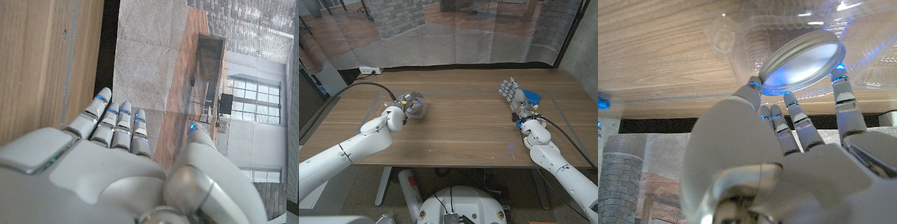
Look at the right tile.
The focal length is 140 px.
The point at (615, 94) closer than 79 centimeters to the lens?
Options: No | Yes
Yes
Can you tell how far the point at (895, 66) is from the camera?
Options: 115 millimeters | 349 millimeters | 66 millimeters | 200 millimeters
200 millimeters
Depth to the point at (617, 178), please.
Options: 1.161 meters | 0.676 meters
0.676 meters
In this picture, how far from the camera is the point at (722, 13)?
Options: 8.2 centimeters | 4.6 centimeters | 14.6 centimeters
14.6 centimeters
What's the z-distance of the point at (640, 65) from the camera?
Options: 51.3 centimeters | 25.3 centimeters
25.3 centimeters
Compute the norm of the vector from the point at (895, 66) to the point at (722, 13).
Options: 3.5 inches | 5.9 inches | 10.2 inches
10.2 inches
